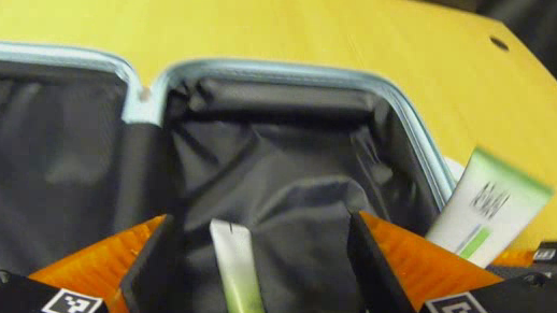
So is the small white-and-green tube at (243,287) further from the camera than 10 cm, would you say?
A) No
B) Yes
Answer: B)
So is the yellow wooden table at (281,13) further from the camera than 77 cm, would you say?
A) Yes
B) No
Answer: B)
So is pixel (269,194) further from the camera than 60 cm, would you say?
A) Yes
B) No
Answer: B)
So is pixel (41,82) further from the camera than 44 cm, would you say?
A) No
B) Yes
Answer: A)
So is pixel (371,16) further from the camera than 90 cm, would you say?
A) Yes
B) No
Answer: B)
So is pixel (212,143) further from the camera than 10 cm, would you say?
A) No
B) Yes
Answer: B)
